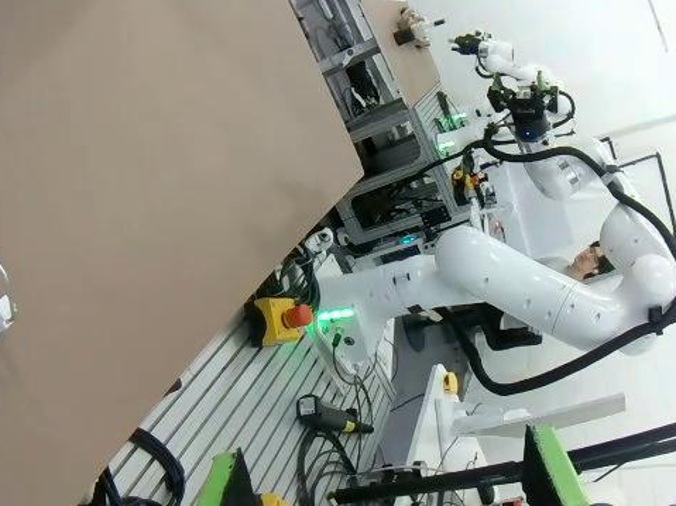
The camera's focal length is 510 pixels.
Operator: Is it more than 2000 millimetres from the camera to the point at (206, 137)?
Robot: no
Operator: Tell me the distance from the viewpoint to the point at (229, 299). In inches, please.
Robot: 24.9
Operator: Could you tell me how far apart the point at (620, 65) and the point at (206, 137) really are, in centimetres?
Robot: 407.3
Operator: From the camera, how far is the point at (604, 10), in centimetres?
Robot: 349.1
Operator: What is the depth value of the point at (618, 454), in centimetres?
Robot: 69.6
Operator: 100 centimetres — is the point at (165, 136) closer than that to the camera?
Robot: yes
